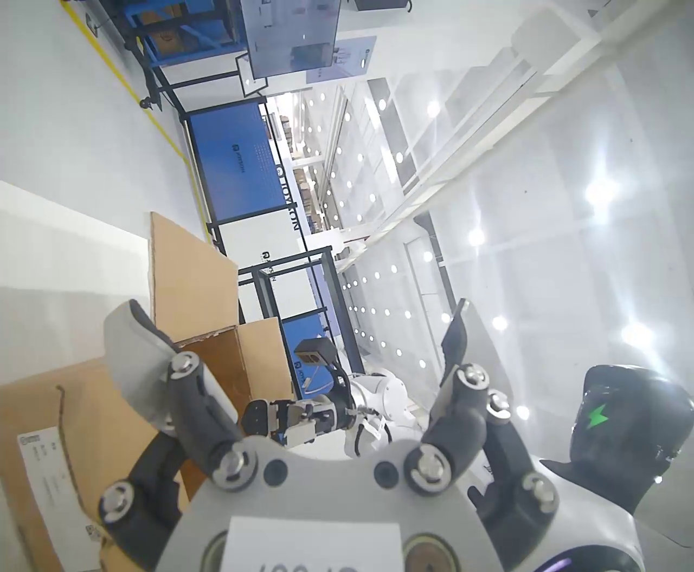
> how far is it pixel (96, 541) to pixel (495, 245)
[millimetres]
5450 millimetres
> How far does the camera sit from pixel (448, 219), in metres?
5.384 metres or so.
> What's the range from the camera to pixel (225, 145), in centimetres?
Maybe 310.6 centimetres.
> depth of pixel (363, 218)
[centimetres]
638.9 centimetres, roughly.
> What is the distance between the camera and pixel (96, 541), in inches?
It's roughly 7.1 inches from the lens.
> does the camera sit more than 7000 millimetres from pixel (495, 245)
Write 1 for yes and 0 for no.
0
